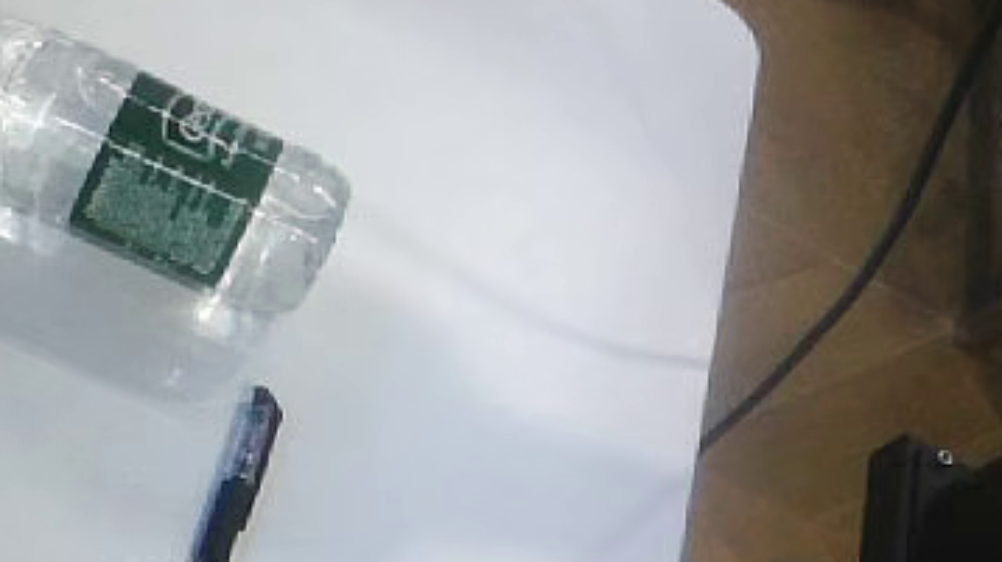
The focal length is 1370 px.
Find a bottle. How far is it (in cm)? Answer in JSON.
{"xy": [76, 138], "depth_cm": 45.1}
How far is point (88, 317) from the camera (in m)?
0.469
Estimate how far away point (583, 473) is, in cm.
53.4
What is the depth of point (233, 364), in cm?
48.6
